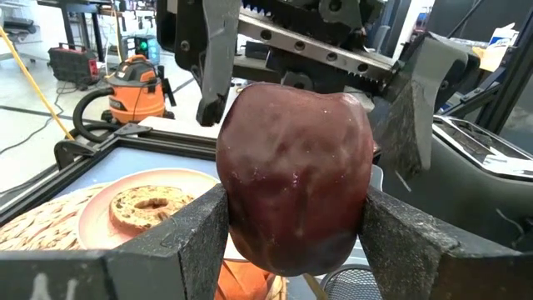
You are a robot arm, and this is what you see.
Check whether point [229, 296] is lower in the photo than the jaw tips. Yes
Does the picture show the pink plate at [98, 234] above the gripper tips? No
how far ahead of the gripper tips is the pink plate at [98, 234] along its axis 18.3 cm
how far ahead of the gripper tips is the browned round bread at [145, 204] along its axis 23.5 cm
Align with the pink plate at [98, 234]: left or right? Left
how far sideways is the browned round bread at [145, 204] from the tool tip 18.6 cm to the left
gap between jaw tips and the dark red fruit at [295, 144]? 3.1 cm
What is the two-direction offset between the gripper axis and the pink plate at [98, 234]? 22.5 cm to the left; 15.6 cm down
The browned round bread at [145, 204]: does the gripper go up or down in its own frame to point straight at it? Down
